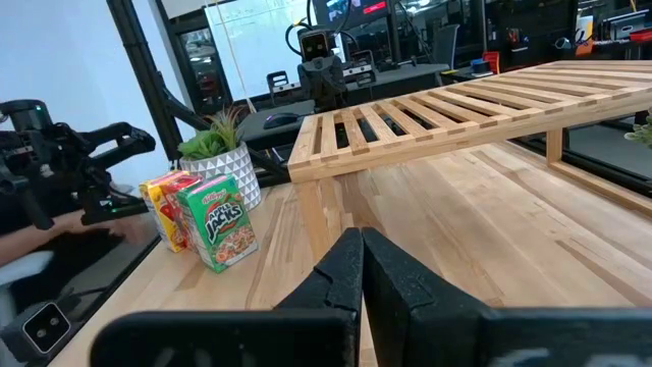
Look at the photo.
[request] Estimate the real-world distance between the surface at x=588, y=254 and the surface at x=444, y=215. Spell it out.
[reply] Eighteen centimetres
[request] What is the depth value of the surface at x=588, y=254? Spell it out.
[reply] Thirty-four centimetres
[request] Which is the more distant of the surface at x=615, y=284 and the surface at x=225, y=95?
[reply] The surface at x=225, y=95
[request] Report the depth value at the surface at x=444, y=215. Spell it out.
[reply] Forty-eight centimetres
[request] Figure out the depth difference between the surface at x=256, y=43 and the closer surface at x=578, y=101
Spell it out.
[reply] Two hundred fifty-six centimetres
